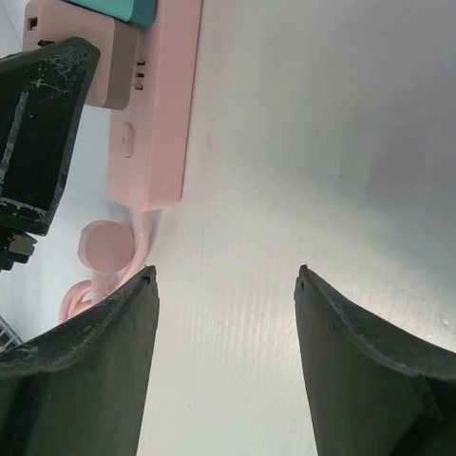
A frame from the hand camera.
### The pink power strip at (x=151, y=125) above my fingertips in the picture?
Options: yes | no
yes

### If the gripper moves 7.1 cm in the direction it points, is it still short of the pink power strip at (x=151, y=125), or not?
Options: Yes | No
Yes

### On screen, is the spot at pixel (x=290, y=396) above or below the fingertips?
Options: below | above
below

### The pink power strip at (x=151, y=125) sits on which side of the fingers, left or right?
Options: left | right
left

